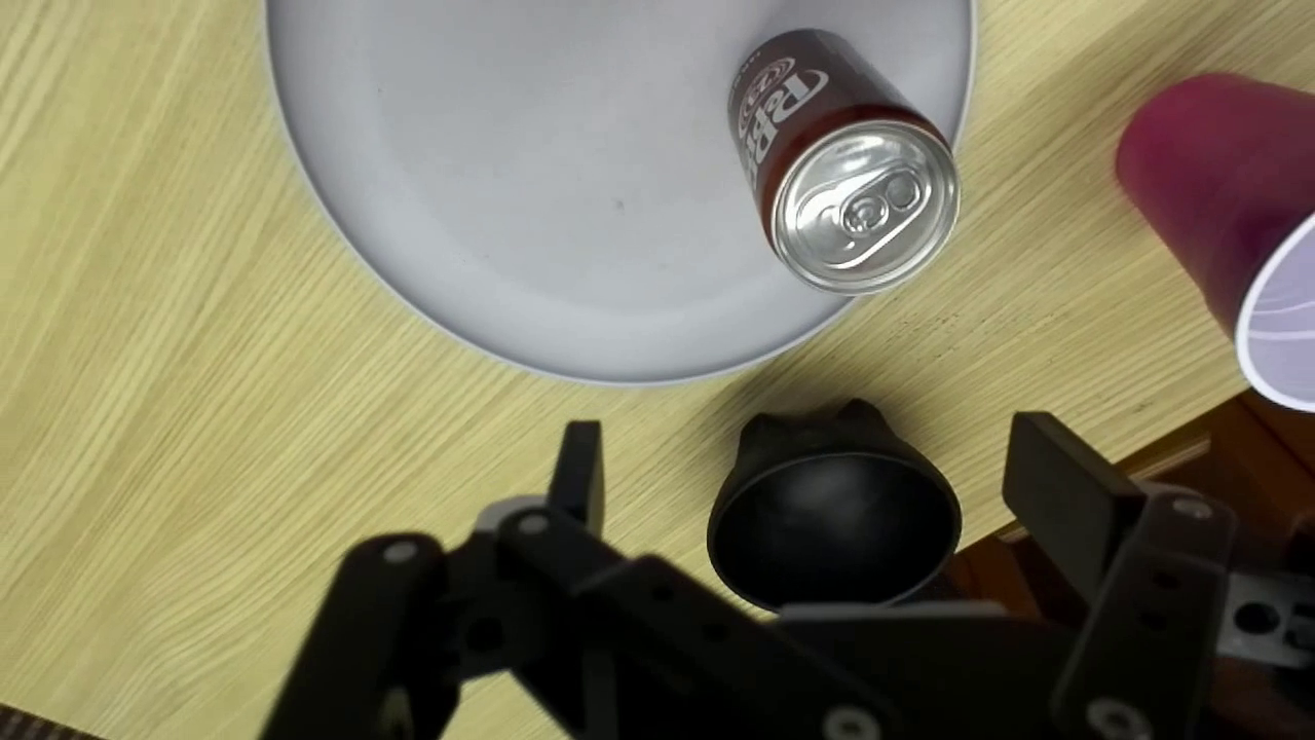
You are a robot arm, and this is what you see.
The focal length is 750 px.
How wide is the Dr Pepper can at pixel (847, 160), for grasping purposes?
A. 86 mm B. 52 mm C. 32 mm
B. 52 mm
Work out how far the round grey plate at pixel (509, 135) is from the camera's viewpoint.
A. 493 mm B. 308 mm C. 120 mm D. 193 mm
B. 308 mm
So how far away from us is the Dr Pepper can at pixel (847, 160) in this picture?
A. 111 mm B. 204 mm
B. 204 mm
